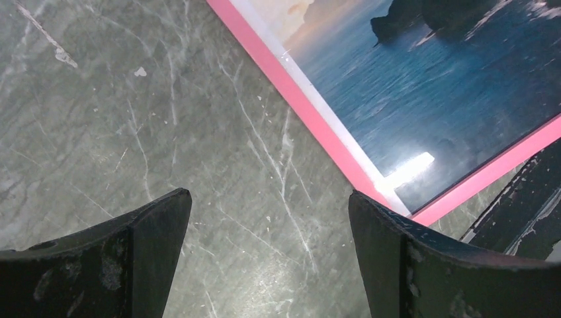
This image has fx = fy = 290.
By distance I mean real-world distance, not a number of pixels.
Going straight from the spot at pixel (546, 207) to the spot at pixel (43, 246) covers 0.556 m.
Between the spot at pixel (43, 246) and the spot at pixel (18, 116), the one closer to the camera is the spot at pixel (43, 246).
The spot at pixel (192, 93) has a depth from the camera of 0.329 m.
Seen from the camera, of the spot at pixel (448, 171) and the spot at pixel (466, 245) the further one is the spot at pixel (448, 171).
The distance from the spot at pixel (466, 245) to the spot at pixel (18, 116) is 0.401 m.
